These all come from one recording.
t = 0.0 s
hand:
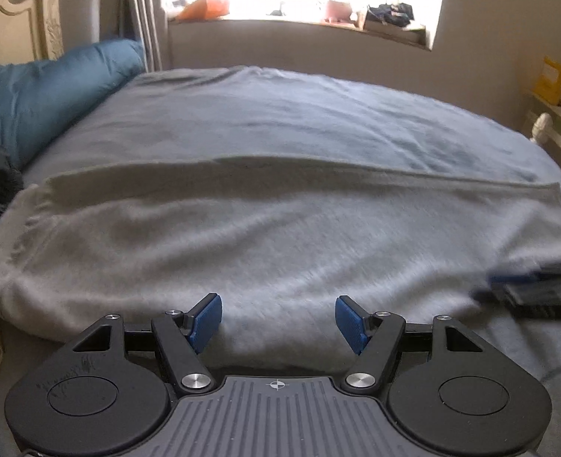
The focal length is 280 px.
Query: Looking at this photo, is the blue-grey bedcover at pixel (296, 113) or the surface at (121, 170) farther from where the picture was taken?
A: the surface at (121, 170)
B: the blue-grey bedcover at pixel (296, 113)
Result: B: the blue-grey bedcover at pixel (296, 113)
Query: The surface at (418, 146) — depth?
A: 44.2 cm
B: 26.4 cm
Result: A: 44.2 cm
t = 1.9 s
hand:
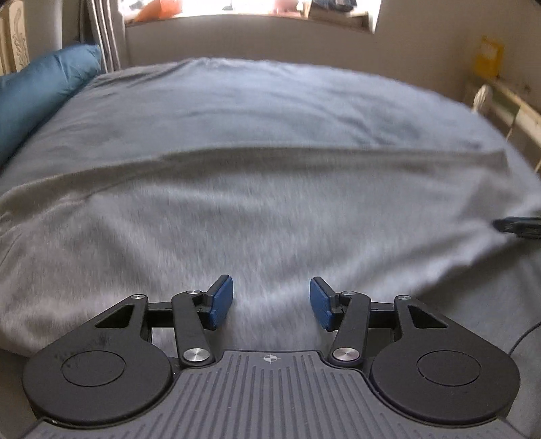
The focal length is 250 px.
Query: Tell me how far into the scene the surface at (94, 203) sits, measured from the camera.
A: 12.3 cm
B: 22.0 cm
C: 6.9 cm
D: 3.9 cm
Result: B: 22.0 cm
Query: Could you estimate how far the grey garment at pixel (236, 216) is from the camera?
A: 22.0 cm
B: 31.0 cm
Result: A: 22.0 cm
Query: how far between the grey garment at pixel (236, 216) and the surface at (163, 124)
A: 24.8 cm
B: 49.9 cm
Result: A: 24.8 cm
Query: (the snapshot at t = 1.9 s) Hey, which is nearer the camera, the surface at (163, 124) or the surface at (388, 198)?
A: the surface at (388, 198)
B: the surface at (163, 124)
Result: A: the surface at (388, 198)
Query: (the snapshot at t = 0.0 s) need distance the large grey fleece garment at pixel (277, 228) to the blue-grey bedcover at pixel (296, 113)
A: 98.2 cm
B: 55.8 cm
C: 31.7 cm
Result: C: 31.7 cm
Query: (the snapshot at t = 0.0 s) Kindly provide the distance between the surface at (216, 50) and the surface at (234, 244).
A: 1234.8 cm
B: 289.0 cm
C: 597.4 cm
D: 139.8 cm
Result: D: 139.8 cm
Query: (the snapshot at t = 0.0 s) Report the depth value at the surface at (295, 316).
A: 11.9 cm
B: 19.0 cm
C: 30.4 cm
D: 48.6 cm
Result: B: 19.0 cm
